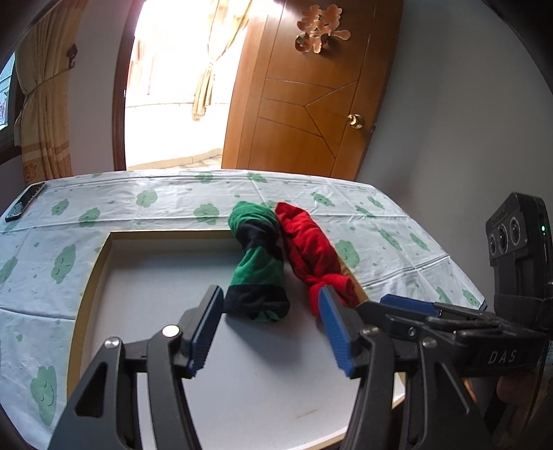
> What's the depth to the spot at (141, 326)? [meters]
Maybe 0.175 m.
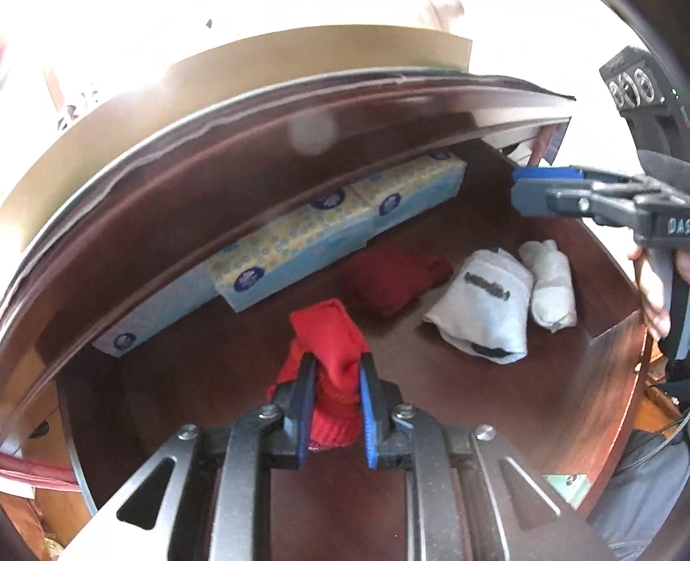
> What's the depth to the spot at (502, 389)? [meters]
Maybe 0.172 m.
